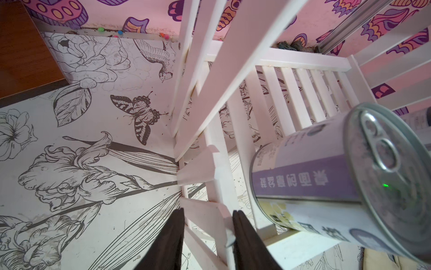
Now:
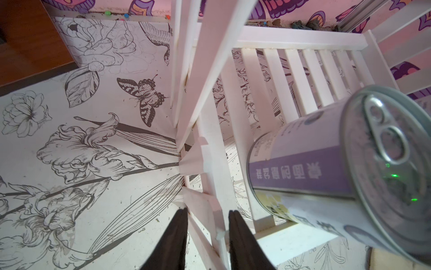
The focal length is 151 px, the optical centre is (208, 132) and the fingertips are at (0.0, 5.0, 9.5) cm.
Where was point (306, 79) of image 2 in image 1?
[300, 96]
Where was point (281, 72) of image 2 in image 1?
[278, 88]
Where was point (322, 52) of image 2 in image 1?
[312, 72]
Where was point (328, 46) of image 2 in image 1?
[317, 66]
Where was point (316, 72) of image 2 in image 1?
[309, 90]
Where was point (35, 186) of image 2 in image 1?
[14, 216]
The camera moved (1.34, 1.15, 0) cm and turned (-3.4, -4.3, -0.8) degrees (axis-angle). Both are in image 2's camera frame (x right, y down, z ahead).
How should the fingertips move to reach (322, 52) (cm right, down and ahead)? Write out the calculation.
Match in image 1: (312, 72)
Lens distortion: small, but non-square pixels can throw off triangulation
Depth ≈ 18.4 cm
Right of the camera ≈ 13.9 cm
Down from the camera ≈ -9.0 cm
Offset = (right, down, depth) - fingertips = (13.9, -9.0, 18.4) - (0.0, 5.0, 9.5) = (13.9, -14.0, 8.9) cm
Between the fingers? no
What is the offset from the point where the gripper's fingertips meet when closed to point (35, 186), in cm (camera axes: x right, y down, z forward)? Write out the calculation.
Match in image 1: (14, 216)
Lens distortion: small, but non-square pixels can throw off triangulation
Depth ≈ 19.6 cm
Right of the camera ≈ -22.6 cm
Down from the camera ≈ 6.7 cm
Offset = (right, down, depth) - fingertips = (-22.6, 6.7, 19.6) - (0.0, 5.0, 9.5) = (-22.6, 1.7, 10.1) cm
Between the fingers? no
